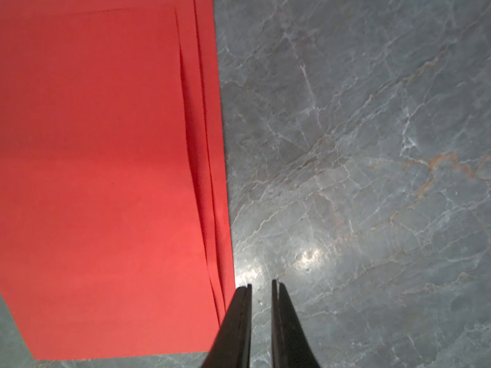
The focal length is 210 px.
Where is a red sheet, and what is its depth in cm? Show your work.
Location: (78, 226)
Edges: (52, 17), (100, 357)
Span in the image = √((100 − 52)² + (357 − 17)²) = 343 px
True span ≈ 21.4 cm
Distance from the camera = focal length × true span / span in the image = 210 × 21.4 / 343 = 13.1 cm
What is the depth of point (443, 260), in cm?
14.5
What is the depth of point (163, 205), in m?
0.133
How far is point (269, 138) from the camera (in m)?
0.125
